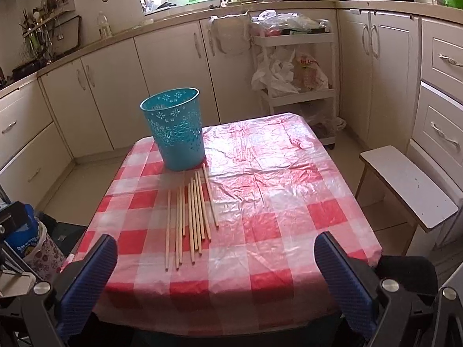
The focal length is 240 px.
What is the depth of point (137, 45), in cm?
114.5
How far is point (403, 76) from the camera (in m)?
0.627
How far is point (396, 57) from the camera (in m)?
0.636
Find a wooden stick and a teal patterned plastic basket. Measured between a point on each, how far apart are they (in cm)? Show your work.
Wooden stick: pixel (206, 180), depth ≈ 49.4 cm
Teal patterned plastic basket: pixel (171, 112), depth ≈ 45.5 cm
Difference across the image ≈ 14.8 cm
Depth difference = 49.4 - 45.5 = 3.9 cm
Straight-line distance = √(difference across the image² + depth difference²) = √(14.8² + 3.9²) = 15.3 cm
